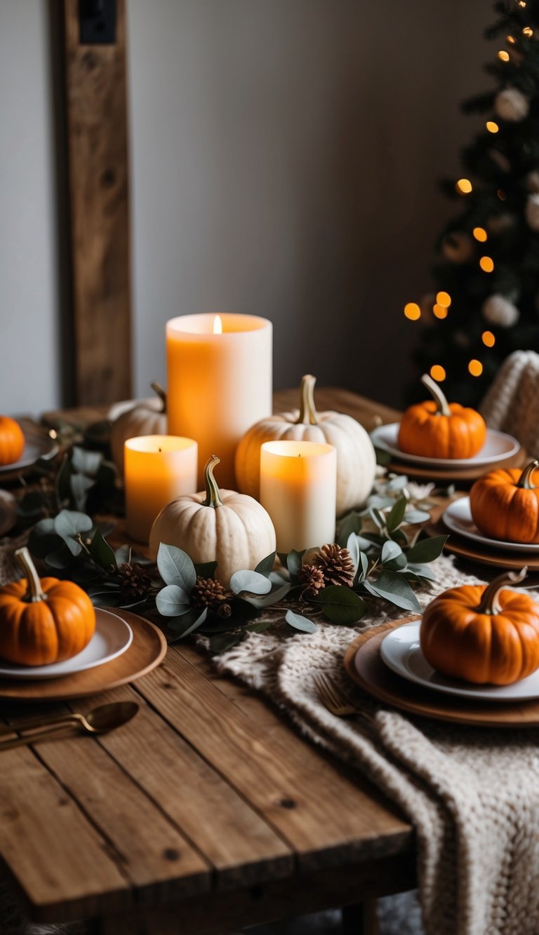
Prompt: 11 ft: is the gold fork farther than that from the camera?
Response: No

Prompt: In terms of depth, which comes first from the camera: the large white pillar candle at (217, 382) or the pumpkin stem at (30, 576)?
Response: The pumpkin stem.

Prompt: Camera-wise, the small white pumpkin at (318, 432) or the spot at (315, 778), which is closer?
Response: It's the spot at (315, 778).

